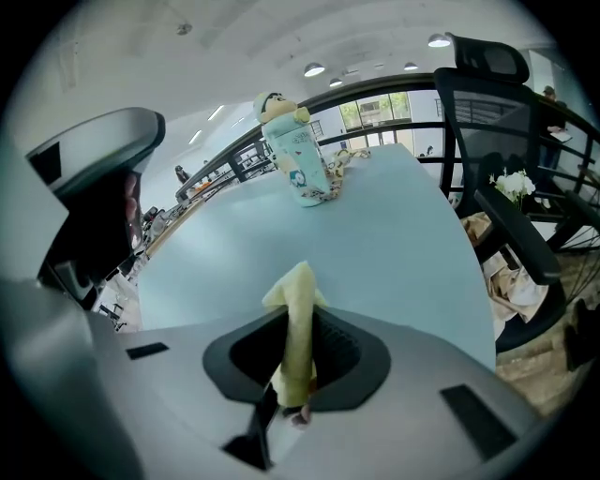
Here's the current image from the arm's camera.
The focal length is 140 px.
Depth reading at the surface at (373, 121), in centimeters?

401.9

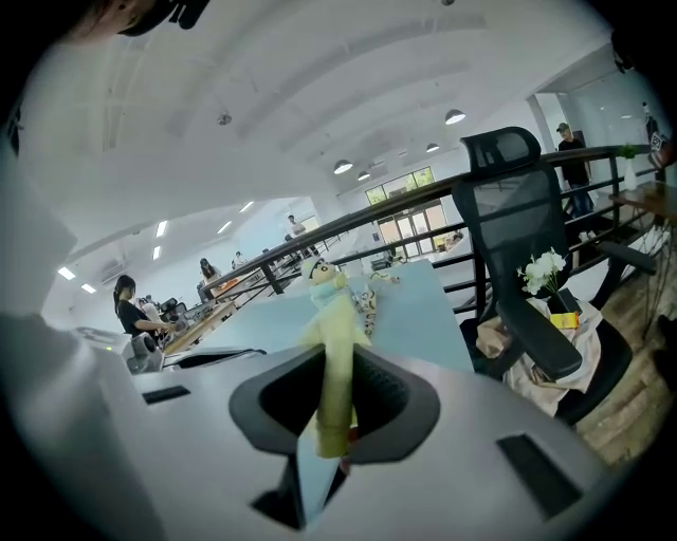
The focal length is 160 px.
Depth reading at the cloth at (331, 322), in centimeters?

10.1

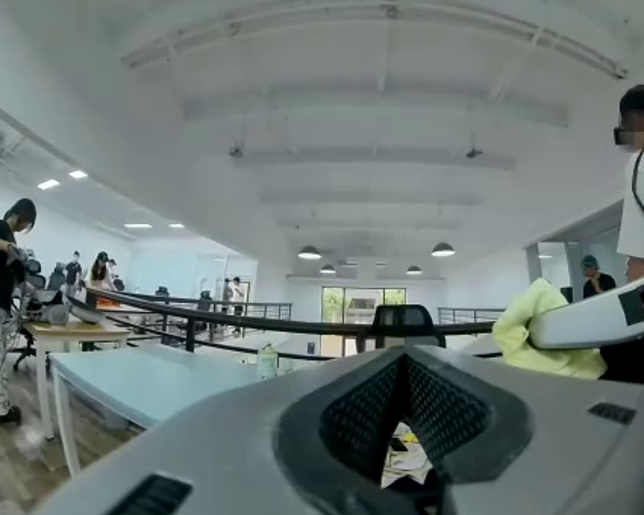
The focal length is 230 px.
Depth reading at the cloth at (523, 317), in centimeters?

11.7

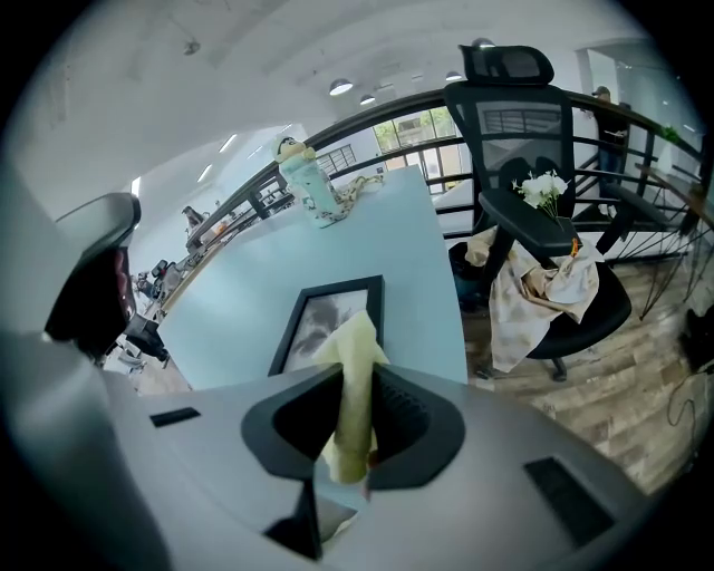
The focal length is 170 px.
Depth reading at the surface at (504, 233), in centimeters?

28.6

